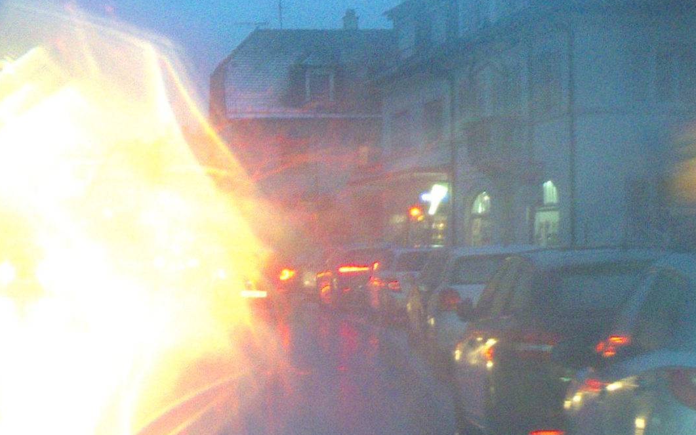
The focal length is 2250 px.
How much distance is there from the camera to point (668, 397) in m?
8.60

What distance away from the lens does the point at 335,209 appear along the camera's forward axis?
78669 millimetres

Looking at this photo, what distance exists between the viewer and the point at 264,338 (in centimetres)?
4603

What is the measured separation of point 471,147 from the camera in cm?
6976

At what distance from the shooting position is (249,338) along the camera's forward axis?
4613 cm

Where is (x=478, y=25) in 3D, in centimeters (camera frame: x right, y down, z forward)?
(397, -582, 6905)

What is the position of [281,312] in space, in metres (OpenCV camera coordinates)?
(-1.38, 1.94, 46.06)

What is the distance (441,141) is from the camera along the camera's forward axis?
242 ft

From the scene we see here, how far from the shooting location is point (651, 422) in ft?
28.8

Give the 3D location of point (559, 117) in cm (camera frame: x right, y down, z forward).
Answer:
(566, -266, 6055)

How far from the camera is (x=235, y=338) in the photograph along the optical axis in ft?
151

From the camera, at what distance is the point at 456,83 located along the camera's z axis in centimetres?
7179
